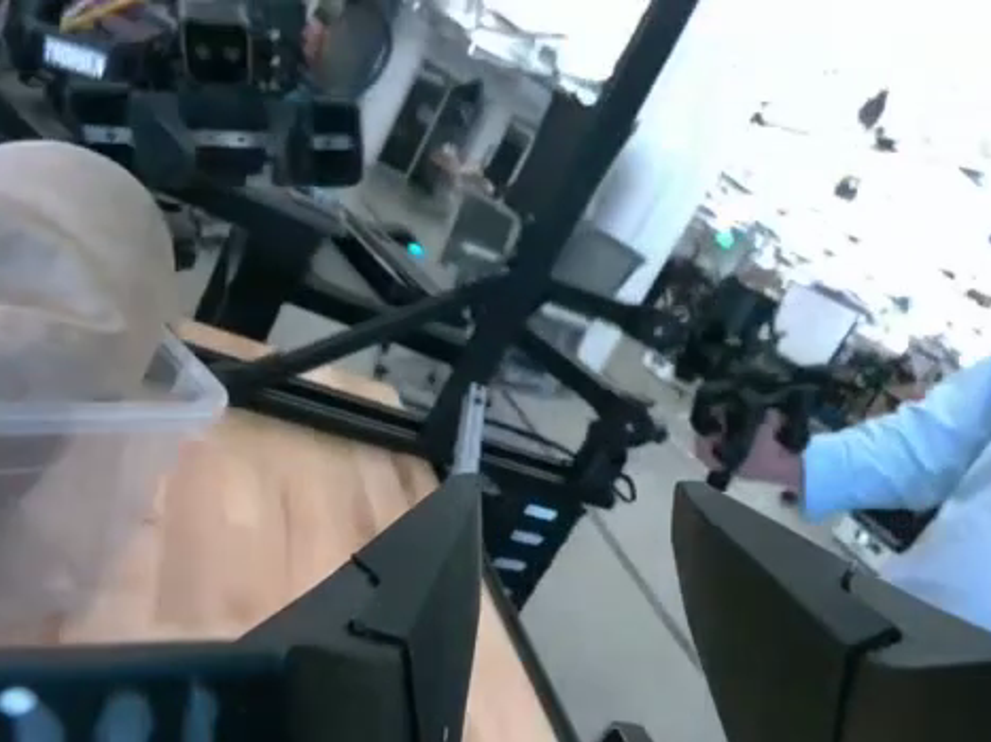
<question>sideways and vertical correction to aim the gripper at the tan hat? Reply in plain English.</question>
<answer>25.3 cm left and 0.8 cm up, roughly.</answer>
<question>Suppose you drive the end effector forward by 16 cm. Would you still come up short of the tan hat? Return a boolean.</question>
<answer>True</answer>
